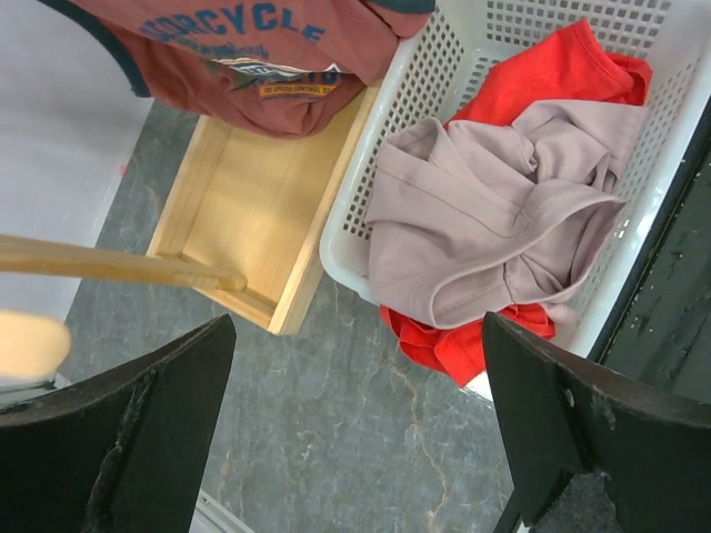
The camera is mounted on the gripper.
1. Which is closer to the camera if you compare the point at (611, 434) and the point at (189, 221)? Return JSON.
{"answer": "point at (611, 434)"}
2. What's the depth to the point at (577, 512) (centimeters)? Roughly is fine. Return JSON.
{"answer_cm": 8}
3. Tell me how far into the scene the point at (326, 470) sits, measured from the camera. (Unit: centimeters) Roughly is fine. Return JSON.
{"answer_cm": 53}
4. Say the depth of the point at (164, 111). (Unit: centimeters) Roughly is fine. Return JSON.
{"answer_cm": 68}
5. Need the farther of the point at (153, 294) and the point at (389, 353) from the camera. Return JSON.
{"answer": "point at (153, 294)"}
